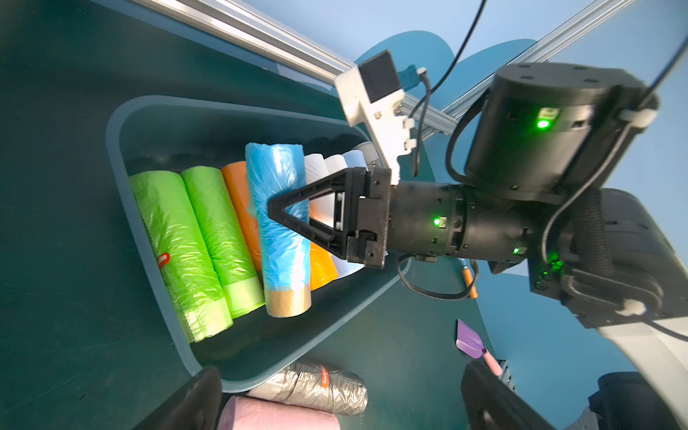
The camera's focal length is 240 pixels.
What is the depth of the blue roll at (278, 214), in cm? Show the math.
Actual size: about 13.4 cm
Edges: (273, 145), (287, 316)
Apparent size = sqrt((287 - 273)^2 + (316 - 145)^2) = 172 px
Depth = focal length * actual size / apparent size = 240 * 13.4 / 172 = 18.7 cm
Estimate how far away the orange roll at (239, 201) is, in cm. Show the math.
Actual size: about 10.0 cm
Edges: (232, 163), (251, 257)
Apparent size = sqrt((251 - 232)^2 + (257 - 163)^2) = 96 px
Depth = focal length * actual size / apparent size = 240 * 10.0 / 96 = 25.0 cm
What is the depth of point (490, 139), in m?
0.136
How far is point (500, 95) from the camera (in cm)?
12.3
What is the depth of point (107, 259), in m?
0.208
